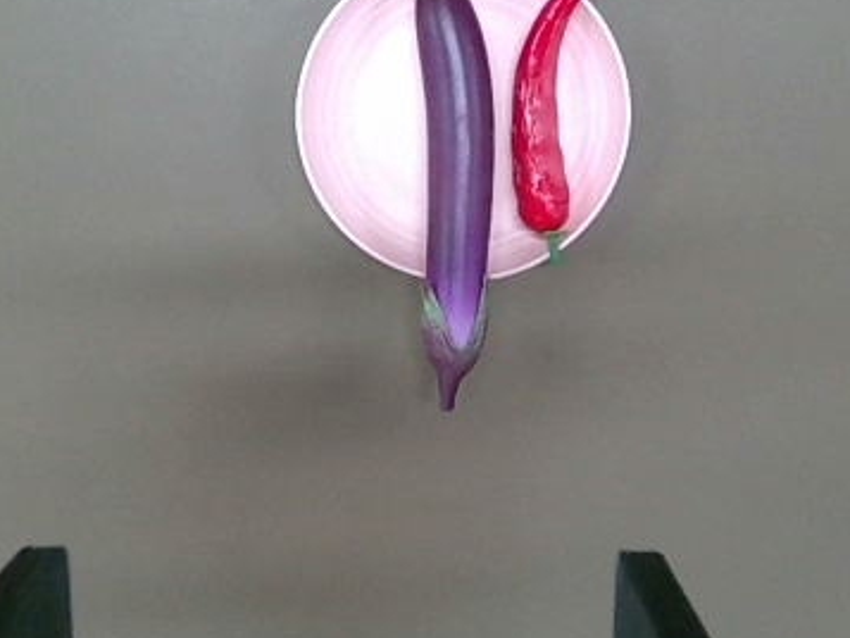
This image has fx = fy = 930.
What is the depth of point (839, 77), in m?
0.570
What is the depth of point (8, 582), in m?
0.135
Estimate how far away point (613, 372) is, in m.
0.600
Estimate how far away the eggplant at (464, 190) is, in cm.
52.5
